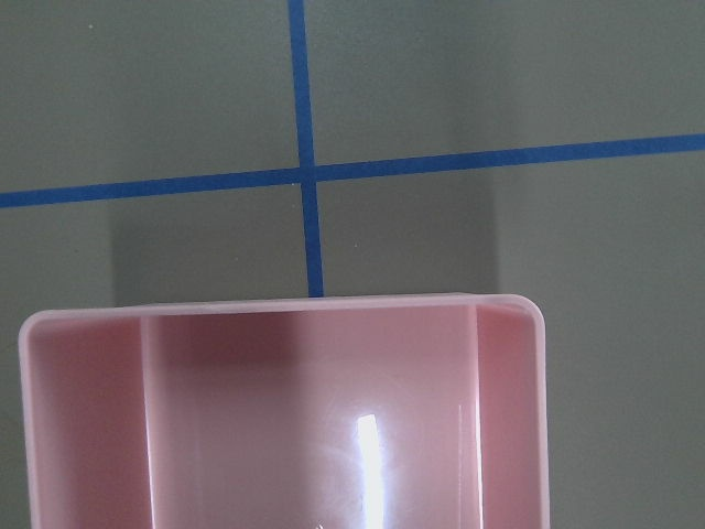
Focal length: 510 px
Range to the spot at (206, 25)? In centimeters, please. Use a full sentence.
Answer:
Seen from the camera, the spot at (206, 25) lies at a depth of 33.5 centimeters.
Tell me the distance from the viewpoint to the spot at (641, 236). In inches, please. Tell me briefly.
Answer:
The depth of the spot at (641, 236) is 12.9 inches.
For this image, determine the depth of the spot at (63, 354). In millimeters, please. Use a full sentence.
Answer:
From the lens, the spot at (63, 354) is about 266 millimeters away.
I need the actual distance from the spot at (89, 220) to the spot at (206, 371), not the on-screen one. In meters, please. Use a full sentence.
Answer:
The segment joining the spot at (89, 220) and the spot at (206, 371) has a length of 0.130 meters.
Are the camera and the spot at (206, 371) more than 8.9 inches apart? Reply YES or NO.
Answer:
YES.
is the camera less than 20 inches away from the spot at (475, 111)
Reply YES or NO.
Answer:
YES.
